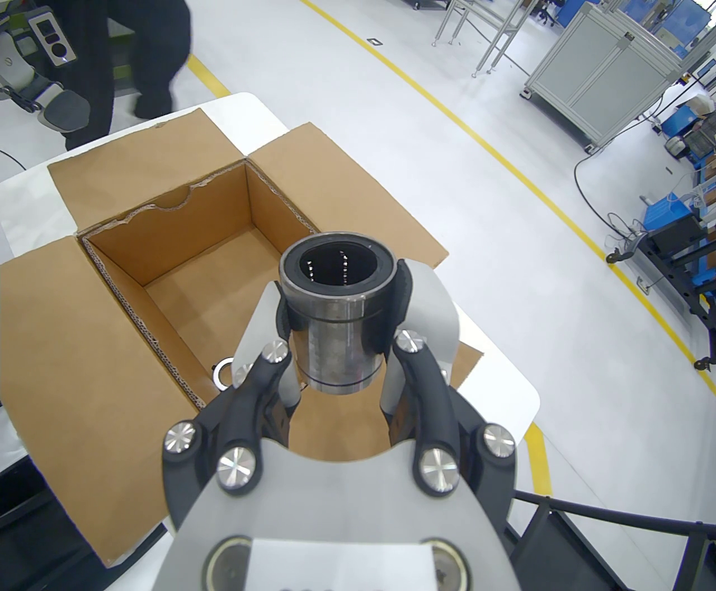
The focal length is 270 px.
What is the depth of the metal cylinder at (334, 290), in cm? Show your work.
True size ≈ 7.6 cm
Endpoints: (321, 390), (342, 233)
Size in pixels = √((342 - 321)² + (390 - 233)²) = 158 px
Depth = focal length × true size / size in pixels = 270 × 7.6 / 158 = 13.0 cm
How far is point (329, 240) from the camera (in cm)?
12.5
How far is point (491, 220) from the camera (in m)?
1.648
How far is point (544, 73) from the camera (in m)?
2.386
